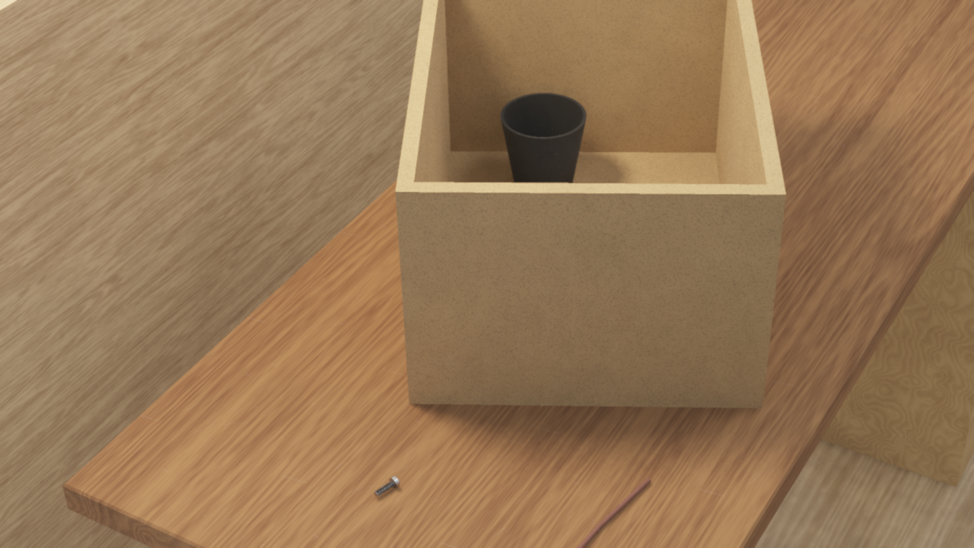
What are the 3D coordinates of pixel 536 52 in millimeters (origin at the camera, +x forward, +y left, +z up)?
(1650, -49, 219)

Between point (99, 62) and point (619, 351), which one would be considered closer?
point (619, 351)

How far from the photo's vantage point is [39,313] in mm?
1585

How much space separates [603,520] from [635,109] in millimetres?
528

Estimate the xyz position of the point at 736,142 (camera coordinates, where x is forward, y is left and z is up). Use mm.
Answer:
(1514, -227, 119)

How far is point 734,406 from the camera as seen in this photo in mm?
1408

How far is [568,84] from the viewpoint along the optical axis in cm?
167.1

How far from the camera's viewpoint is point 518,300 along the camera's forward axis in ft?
4.42

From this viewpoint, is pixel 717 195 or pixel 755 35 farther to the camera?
pixel 755 35

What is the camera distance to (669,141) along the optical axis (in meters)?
1.71

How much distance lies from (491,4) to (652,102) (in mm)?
194

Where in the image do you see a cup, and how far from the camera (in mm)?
(543, 122), 1675 mm

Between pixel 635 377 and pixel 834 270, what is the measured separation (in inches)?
10.81

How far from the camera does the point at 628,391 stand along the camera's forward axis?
1.40 m

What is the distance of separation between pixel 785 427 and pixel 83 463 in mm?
746

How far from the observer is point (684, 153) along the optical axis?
1.71 metres

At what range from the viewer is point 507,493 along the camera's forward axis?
52.53 inches

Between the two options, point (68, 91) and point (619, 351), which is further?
point (68, 91)
